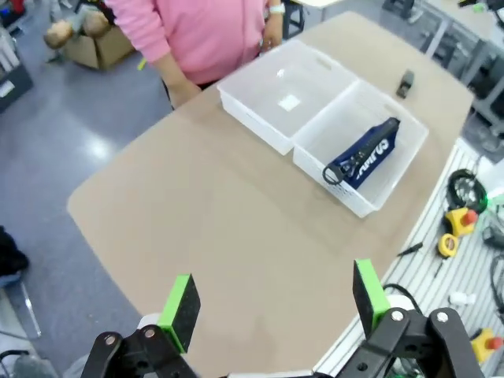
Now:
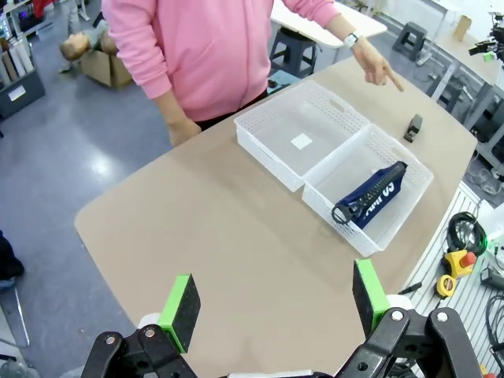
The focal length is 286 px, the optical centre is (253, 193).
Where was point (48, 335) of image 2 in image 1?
[58, 323]
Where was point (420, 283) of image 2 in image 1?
[421, 244]
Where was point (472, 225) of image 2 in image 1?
[471, 182]
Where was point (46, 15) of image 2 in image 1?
[27, 8]
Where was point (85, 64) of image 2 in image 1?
[71, 51]
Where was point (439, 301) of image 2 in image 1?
[442, 261]
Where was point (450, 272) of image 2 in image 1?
[451, 231]
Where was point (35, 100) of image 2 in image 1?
[24, 93]
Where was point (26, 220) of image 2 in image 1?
[26, 211]
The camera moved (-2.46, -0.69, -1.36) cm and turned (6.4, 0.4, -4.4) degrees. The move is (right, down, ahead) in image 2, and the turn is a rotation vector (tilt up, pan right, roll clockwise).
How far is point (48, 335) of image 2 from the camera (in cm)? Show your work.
In image 1: (58, 323)
Lens distortion: too large to triangulate
Estimated depth ≈ 111.4 cm
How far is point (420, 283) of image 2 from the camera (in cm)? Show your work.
In image 1: (421, 244)
Lens distortion: too large to triangulate
Estimated depth ≈ 66.3 cm
